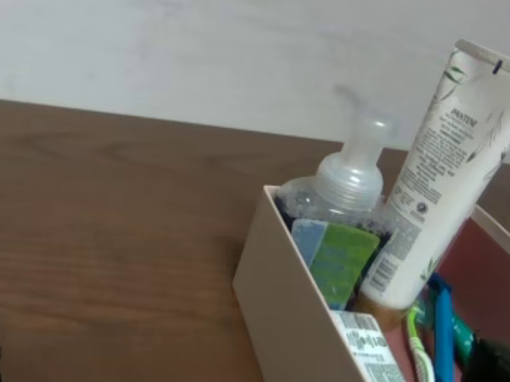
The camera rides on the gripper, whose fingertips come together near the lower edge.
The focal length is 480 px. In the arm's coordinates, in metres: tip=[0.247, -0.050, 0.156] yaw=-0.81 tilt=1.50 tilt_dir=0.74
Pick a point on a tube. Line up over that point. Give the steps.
Tube: at (492, 91)
Spot straight below the gripper: below the picture
Gap right in the picture ≈ 0.160 m
Gap up in the picture ≈ 0.211 m
Picture right, in the arm's axes = (cos(yaw), sin(yaw)) = (cos(-0.81), sin(-0.81)) = (0.689, -0.724)
Picture up, in the arm's axes = (-sin(yaw), cos(yaw)) = (0.724, 0.689)
Move = gap right × picture right + gap up × picture up = 0.160 × (0.689, -0.724) + 0.211 × (0.724, 0.689) = (0.263, 0.030) m
Target = tip + move = (0.247, -0.050) + (0.263, 0.030) = (0.510, -0.020) m
Distance to move = √(0.263² + 0.030²) = 0.265 m
Already lined up (within 0.02 m)? 0.265 ≥ 0.02, so no
